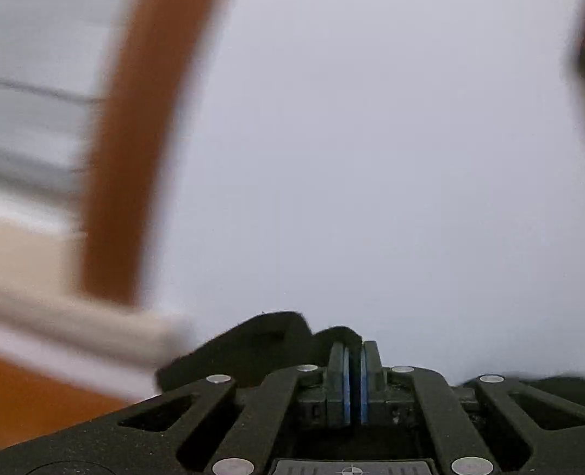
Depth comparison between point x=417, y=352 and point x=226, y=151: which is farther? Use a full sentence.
Comparing how far point x=417, y=352 and point x=226, y=151 are from the camera, the farther is point x=417, y=352.
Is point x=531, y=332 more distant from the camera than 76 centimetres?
No
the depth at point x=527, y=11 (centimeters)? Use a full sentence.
Relative to the camera, point x=527, y=11 sits at a depth of 28.5 centimetres.
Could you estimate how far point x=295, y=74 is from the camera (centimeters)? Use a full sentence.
Point x=295, y=74 has a depth from the camera of 29.8 centimetres.
